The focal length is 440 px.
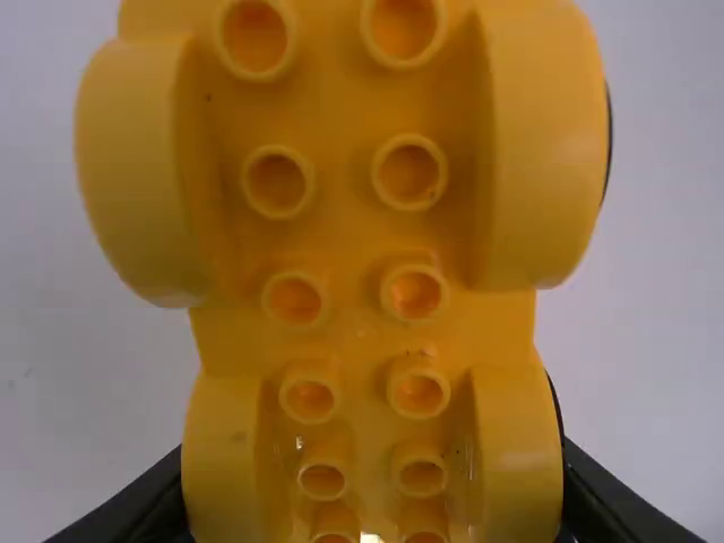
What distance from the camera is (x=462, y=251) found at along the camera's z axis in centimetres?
6.6

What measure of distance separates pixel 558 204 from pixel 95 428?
0.208m

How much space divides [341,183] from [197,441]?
0.154ft

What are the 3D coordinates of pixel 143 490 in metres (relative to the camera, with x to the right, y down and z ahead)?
(-0.036, 0.034, 0.069)

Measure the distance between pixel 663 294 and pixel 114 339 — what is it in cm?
27.6

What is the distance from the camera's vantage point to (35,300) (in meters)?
0.175

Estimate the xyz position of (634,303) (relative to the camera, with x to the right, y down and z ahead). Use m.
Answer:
(0.143, 0.015, 0.239)

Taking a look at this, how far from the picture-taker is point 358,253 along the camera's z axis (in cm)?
6.8

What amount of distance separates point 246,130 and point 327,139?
12mm

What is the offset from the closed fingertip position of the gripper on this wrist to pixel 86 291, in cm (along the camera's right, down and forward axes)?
(-11.6, -2.8, 8.3)

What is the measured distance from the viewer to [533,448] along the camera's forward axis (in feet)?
0.218

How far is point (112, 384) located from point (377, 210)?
0.174 metres

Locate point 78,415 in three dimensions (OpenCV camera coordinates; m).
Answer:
(-0.125, 0.059, 0.186)

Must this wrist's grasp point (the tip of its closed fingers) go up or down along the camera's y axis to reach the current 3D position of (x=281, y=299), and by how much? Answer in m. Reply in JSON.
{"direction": "up", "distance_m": 0.031}

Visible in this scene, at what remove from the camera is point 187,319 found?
0.188m

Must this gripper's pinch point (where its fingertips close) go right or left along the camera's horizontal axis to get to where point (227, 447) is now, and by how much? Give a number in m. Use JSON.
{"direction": "left", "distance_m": 0.023}

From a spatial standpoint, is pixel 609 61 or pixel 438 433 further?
pixel 609 61

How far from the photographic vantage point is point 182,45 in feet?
0.183

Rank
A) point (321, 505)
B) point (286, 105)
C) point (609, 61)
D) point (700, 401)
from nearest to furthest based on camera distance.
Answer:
point (286, 105), point (321, 505), point (609, 61), point (700, 401)

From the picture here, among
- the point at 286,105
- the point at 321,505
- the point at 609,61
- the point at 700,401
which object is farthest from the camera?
the point at 700,401

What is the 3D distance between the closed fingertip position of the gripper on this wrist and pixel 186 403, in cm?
13.2

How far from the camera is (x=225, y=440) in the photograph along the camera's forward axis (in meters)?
0.070

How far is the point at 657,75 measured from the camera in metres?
0.218

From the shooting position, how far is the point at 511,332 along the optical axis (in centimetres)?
7.2

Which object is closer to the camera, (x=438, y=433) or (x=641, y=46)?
(x=438, y=433)

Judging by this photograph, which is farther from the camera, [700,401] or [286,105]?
[700,401]

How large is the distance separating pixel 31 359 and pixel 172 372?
5.4 centimetres
